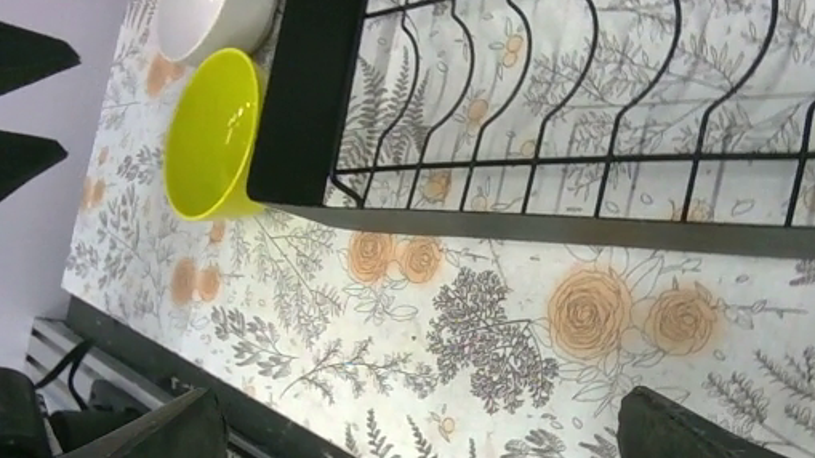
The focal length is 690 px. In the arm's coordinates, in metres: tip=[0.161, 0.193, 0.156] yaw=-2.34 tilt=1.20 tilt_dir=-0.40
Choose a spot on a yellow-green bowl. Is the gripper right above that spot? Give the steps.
Yellow-green bowl: pixel (210, 138)
Where the gripper would land: (703, 420)
Error right in the picture ~ -0.312 m
Error up in the picture ~ 0.202 m
Picture right, in the arm's axes = (cos(yaw), sin(yaw)) = (cos(-2.34), sin(-2.34)) = (-0.696, -0.718)
Picture up, in the arm's axes = (-sin(yaw), cos(yaw)) = (0.718, -0.696)
Move = error right * picture right + error up * picture up = -0.312 * (-0.696, -0.718) + 0.202 * (0.718, -0.696) = (0.362, 0.083) m
Target = tip + move = (0.161, 0.193) + (0.362, 0.083) = (0.523, 0.276) m
Distance to move = sqrt(0.362**2 + 0.083**2) = 0.371 m
Lined up (within 0.02 m)? 0.371 >= 0.02, so no
